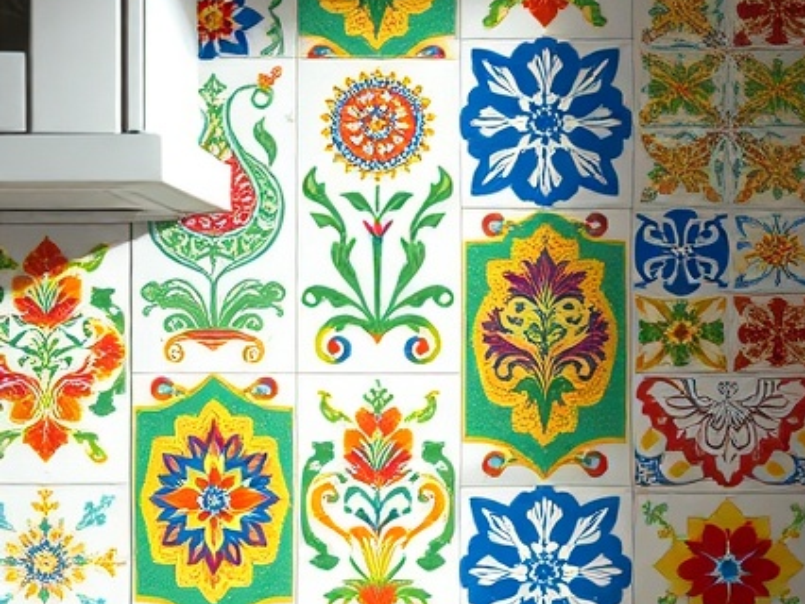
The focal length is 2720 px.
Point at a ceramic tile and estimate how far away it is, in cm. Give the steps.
Location: (376, 218)
Edge pixels: (376, 63), (376, 372)
Size in the image = 372 - 63 = 309 px
Actual size ≈ 21.9 cm
Distance = focal length · actual size / size in the image = 2720 · 21.9 / 309 = 192.8 cm
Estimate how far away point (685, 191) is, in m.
1.92
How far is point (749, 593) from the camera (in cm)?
192.9
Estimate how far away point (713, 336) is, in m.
1.92
